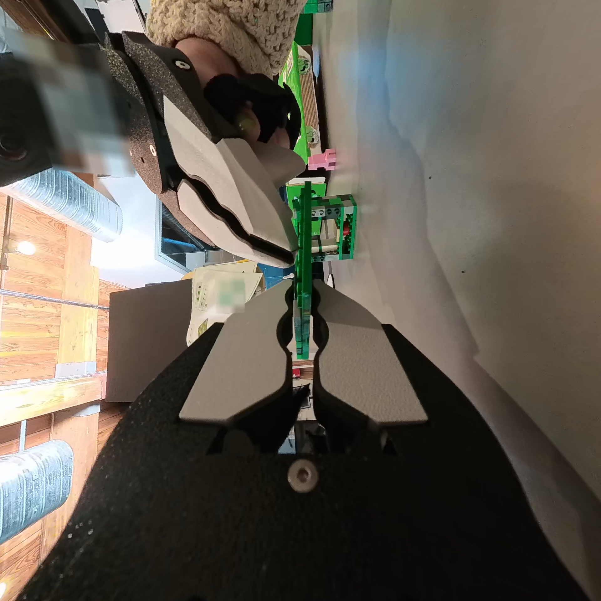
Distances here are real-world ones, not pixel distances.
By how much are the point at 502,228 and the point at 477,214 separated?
13 mm

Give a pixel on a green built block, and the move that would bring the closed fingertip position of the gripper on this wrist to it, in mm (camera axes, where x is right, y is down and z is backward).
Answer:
(338, 231), offset (41, -66, -130)

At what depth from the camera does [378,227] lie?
194mm

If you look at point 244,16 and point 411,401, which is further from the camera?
point 244,16

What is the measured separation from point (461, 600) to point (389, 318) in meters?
0.16

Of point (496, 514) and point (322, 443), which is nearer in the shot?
point (496, 514)

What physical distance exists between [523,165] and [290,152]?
0.12m

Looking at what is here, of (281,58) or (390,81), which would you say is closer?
(390,81)

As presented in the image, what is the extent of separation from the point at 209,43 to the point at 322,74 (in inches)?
13.96

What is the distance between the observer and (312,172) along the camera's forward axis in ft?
1.43

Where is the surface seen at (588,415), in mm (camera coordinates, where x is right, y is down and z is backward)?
(64, 26, -56)

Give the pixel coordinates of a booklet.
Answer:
(221,292)

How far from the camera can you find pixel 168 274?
340.0 centimetres

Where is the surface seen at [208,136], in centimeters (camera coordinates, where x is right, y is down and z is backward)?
(-4.0, -7.1, -11.0)

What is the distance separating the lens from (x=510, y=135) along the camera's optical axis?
7.1 centimetres

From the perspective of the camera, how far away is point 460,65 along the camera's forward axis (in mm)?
89

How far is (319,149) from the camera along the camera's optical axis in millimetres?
409

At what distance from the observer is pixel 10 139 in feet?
0.40

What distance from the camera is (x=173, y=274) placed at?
341.6 cm
